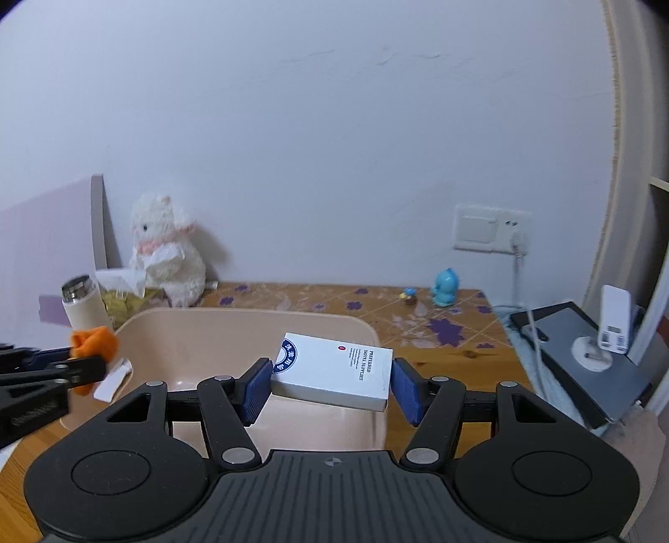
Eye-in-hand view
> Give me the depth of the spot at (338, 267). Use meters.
About 0.627 meters from the camera.
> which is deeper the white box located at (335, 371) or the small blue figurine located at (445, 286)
The small blue figurine is more distant.
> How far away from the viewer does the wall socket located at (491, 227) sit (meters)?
0.551 meters or so.
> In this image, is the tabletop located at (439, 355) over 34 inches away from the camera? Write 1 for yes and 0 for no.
0
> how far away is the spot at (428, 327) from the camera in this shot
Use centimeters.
Maybe 50.3 centimeters.
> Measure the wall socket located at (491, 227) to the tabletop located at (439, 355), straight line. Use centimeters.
Roughly 29.3 centimeters.
